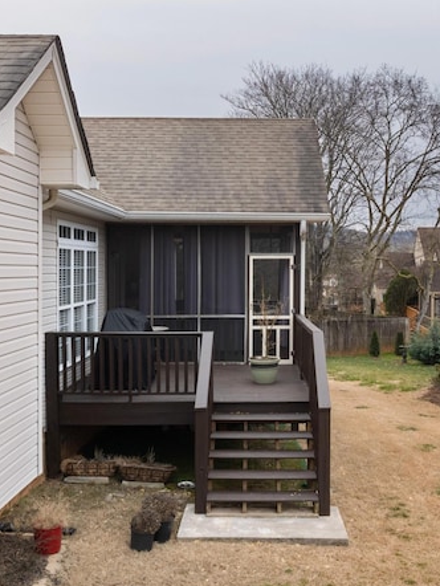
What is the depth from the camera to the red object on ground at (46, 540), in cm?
512.9
